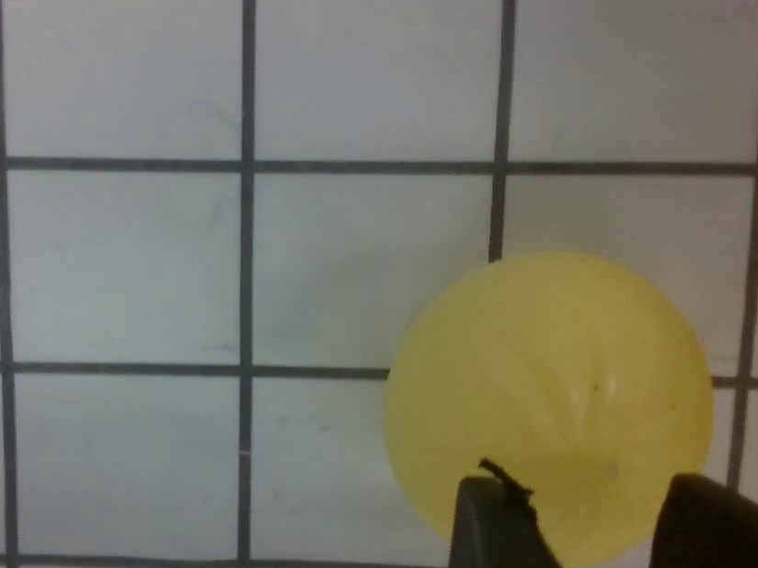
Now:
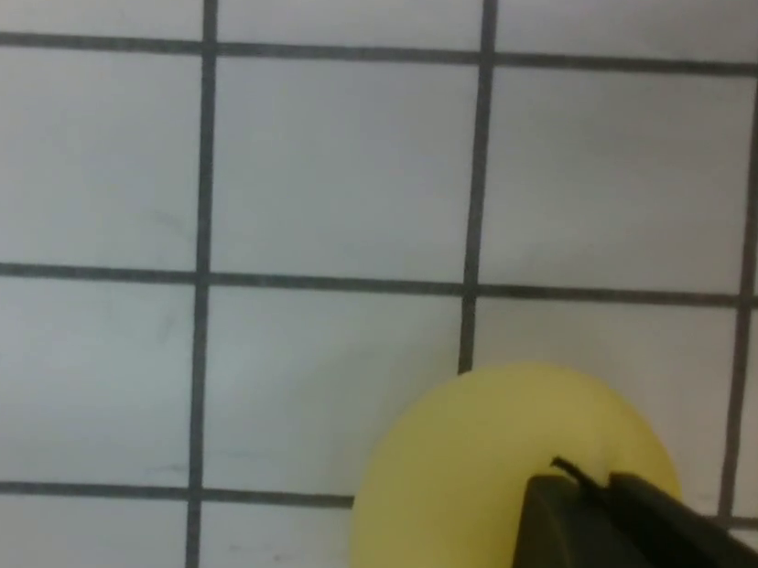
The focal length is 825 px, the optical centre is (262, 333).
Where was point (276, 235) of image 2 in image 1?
[316, 123]
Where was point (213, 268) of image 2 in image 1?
[258, 156]
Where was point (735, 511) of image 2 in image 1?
[754, 372]
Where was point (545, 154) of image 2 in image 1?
[569, 35]
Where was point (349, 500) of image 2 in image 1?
[385, 373]
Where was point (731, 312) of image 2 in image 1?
[749, 180]
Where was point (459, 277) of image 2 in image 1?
[489, 156]
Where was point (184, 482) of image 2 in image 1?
[236, 360]
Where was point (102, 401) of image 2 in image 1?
[158, 285]
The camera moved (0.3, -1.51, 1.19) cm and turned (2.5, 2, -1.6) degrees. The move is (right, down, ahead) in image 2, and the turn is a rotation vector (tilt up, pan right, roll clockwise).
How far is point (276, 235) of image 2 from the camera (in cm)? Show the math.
Same point in image 1: (316, 123)
Lens distortion: small
With the camera's turn undone = (316, 123) rotated by (-2.5, -2, 1.6) degrees = (292, 162)
Parallax in y = 162 - 235 = -73 px
Pixels from centre = 162 - 333 = -171 px
Depth = (focal length * move down - pixels from centre * move ahead) / parallax = (825 * (-1.51) - (-171) * 1.19) / (-73) = (-1245.75 - (-203.49)) / (-73) = -1042.26 / (-73) = 14.3 cm
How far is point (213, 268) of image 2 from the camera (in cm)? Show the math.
Same point in image 1: (258, 156)
Lens distortion: small
With the camera's turn undone = (258, 156) rotated by (-2.5, -2, 1.6) degrees = (234, 193)
Parallax in y = 193 - 268 = -75 px
Pixels from centre = 193 - 333 = -140 px
Depth = (focal length * move down - pixels from centre * move ahead) / parallax = (825 * (-1.51) - (-140) * 1.19) / (-75) = (-1245.75 - (-166.6)) / (-75) = -1079.15 / (-75) = 14.4 cm
